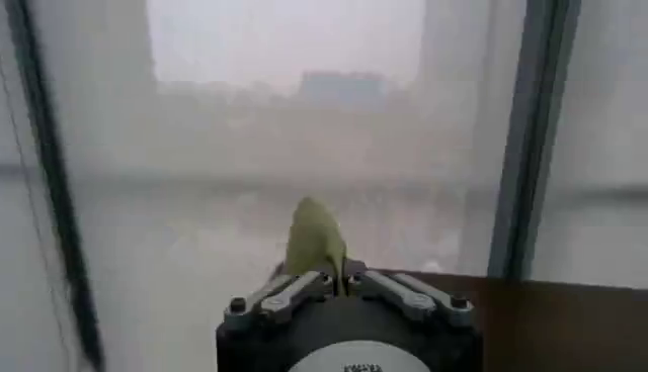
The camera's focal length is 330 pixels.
Q1. In this picture, how far from the camera is the spot at (x=407, y=337)?
(a) 28 mm
(b) 243 mm
(c) 118 mm
(d) 58 mm
A1. (c)

Q2. Range to the spot at (x=379, y=337)?
(a) 366 mm
(b) 207 mm
(c) 118 mm
A2. (c)

Q3. Now find how far the spot at (x=357, y=306) is from the spot at (x=307, y=183).
(a) 100 mm
(b) 53 mm
(c) 355 mm
(d) 189 mm
A3. (c)

Q4. The spot at (x=407, y=343) — depth?
(a) 115 mm
(b) 194 mm
A4. (a)

Q5. Estimate the camera's range to the spot at (x=357, y=306).
(a) 30 mm
(b) 135 mm
(c) 64 mm
A5. (b)

Q6. quick check: the spot at (x=377, y=316) or the spot at (x=307, y=183) closer to cam?
(a) the spot at (x=307, y=183)
(b) the spot at (x=377, y=316)
A6. (b)

Q7. Estimate the real-world distance between the spot at (x=407, y=337) and the spot at (x=379, y=337).
A7. 10 mm

